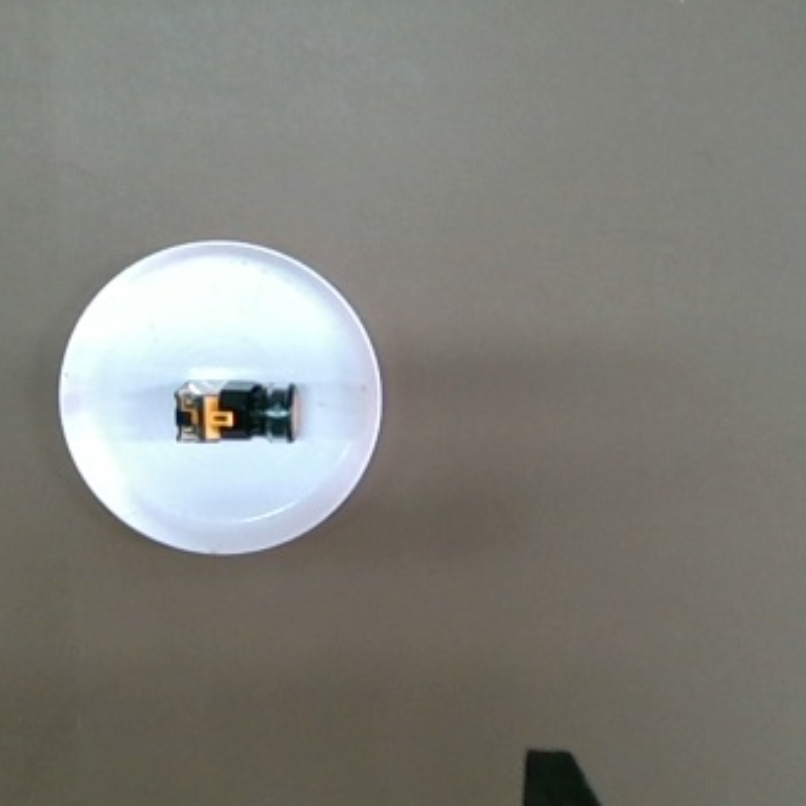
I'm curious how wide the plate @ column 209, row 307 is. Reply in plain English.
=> roughly 18.6 centimeters
